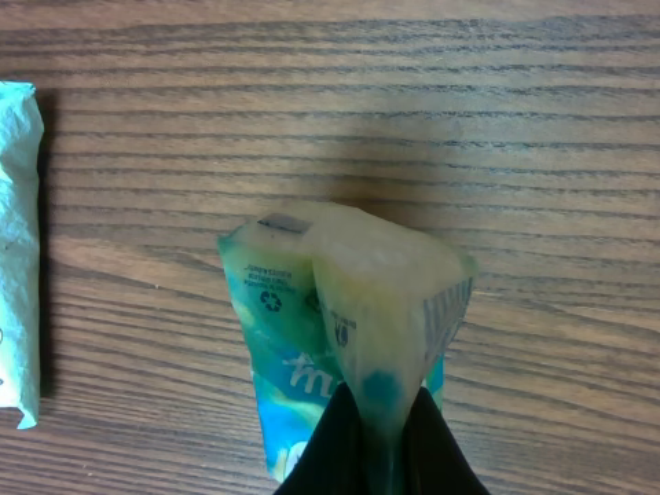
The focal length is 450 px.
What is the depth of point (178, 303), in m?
0.170
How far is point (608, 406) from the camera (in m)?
0.172
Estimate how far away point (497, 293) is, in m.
0.167
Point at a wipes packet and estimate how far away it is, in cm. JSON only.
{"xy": [3, 128], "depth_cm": 14.0}
